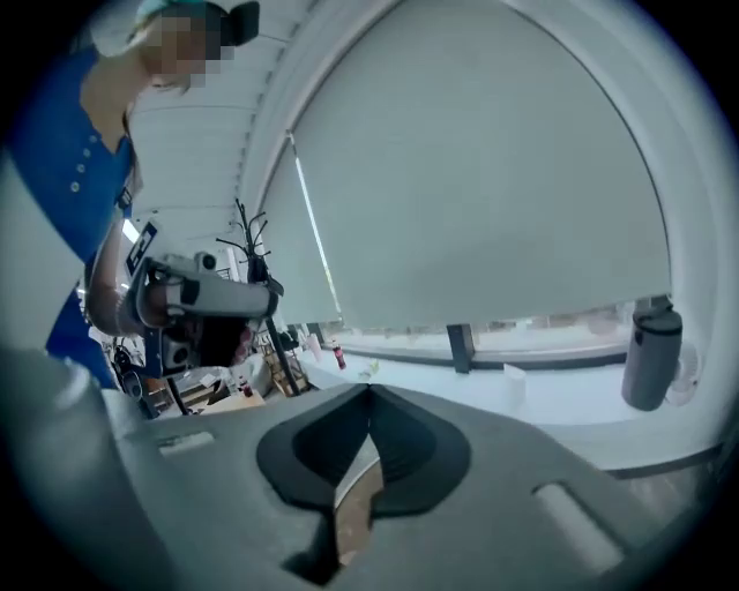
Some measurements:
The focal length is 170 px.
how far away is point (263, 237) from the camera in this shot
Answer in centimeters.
Maybe 243.1cm.
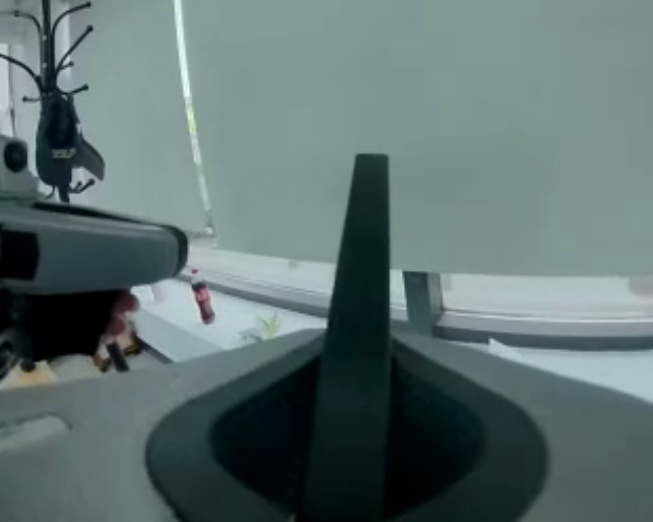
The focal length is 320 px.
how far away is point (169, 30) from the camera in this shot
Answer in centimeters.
Maybe 106.9cm.
